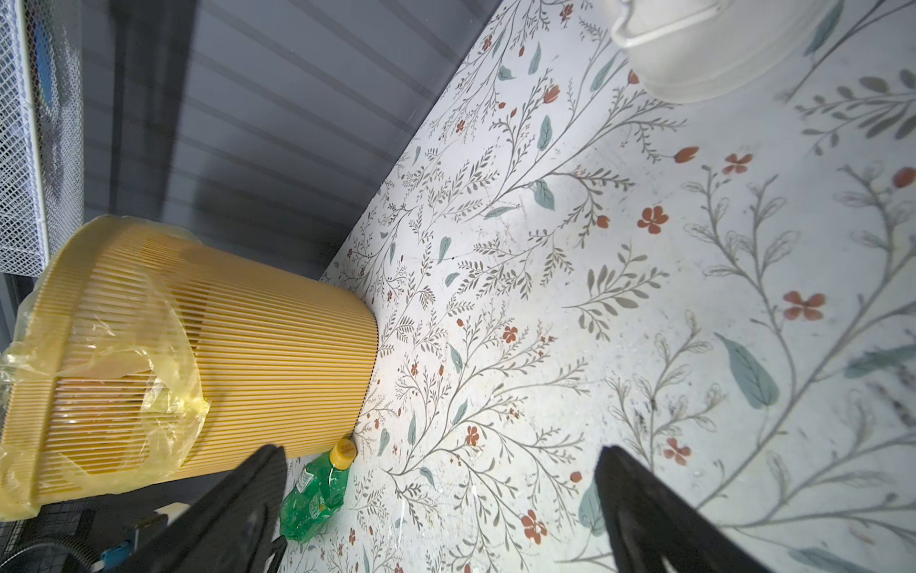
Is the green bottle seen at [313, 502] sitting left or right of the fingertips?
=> left
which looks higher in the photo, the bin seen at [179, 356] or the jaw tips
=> the bin seen at [179, 356]
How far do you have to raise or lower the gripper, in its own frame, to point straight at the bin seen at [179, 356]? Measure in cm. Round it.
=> 10 cm down
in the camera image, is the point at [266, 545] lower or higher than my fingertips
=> lower
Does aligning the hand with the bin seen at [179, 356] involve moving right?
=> no
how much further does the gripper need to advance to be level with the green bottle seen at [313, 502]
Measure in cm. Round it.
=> 19 cm
